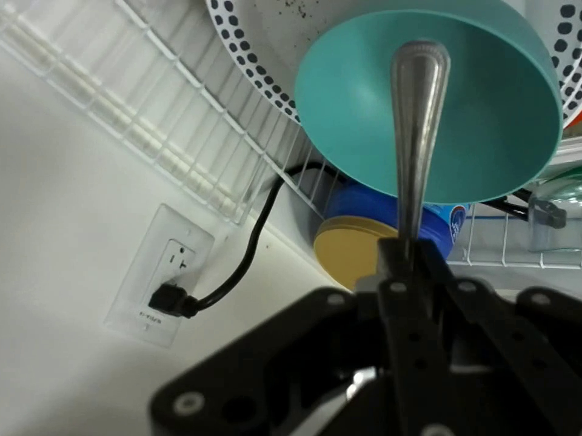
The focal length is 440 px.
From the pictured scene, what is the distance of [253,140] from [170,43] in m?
0.13

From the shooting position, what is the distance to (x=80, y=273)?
14.74 inches

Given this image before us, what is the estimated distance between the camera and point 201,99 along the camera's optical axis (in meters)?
0.45

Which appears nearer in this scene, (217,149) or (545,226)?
(217,149)

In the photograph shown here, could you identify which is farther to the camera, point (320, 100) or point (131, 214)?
point (131, 214)

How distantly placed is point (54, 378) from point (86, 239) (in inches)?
4.35

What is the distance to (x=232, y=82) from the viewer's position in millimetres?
478

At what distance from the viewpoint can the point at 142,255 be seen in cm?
41.5

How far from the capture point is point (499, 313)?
0.10 meters

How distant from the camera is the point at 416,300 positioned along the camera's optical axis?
119mm

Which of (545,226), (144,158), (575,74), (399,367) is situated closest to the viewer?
(399,367)

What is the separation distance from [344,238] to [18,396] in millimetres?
323

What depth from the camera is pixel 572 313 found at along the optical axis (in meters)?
0.11

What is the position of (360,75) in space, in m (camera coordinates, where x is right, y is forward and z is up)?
(0.052, 0.327, 0.105)

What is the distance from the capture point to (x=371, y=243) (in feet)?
1.59

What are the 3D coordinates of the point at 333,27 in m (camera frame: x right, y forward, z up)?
(0.024, 0.249, 0.107)

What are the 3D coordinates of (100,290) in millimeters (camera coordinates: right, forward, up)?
(-159, 388, -62)

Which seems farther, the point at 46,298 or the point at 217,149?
the point at 217,149

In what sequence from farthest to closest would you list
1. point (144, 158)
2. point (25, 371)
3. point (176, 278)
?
point (176, 278), point (144, 158), point (25, 371)

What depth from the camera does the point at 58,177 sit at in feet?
1.18

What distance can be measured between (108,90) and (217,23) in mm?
109

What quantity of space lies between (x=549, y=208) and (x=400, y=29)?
1.105ft

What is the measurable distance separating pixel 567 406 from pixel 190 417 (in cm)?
6.6
